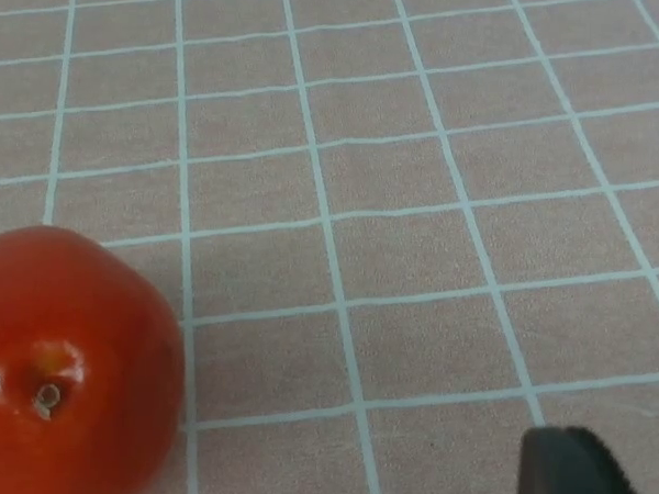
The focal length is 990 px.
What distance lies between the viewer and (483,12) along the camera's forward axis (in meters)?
0.42

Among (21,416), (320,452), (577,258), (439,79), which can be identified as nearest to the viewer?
(21,416)

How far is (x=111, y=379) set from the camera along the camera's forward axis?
0.694 ft

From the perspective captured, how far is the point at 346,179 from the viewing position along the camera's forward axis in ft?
1.15

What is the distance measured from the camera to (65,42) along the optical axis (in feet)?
1.38

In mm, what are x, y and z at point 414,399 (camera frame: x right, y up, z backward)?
(24, -43, -283)

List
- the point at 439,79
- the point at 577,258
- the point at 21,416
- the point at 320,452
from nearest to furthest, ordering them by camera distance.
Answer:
1. the point at 21,416
2. the point at 320,452
3. the point at 577,258
4. the point at 439,79

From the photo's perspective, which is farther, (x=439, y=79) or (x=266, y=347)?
(x=439, y=79)

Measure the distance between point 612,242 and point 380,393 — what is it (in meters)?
0.10

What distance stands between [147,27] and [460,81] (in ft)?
0.45

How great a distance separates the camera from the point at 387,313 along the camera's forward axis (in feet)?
1.00

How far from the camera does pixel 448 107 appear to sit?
37.7 centimetres

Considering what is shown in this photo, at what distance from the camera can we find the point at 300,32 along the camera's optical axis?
418 millimetres

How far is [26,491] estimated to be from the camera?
0.21 metres

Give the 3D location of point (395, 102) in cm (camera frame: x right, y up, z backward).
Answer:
(2.5, 5.5, -38.1)

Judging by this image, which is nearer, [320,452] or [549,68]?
[320,452]

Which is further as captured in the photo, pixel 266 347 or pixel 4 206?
pixel 4 206

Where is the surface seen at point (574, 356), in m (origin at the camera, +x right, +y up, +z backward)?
(0.070, -0.032, -0.292)

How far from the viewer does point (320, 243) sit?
1.076 feet

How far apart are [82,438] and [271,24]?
254mm

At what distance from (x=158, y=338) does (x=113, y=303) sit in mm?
16

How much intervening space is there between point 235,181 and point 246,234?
2.7 cm

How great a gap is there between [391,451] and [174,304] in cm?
8.6
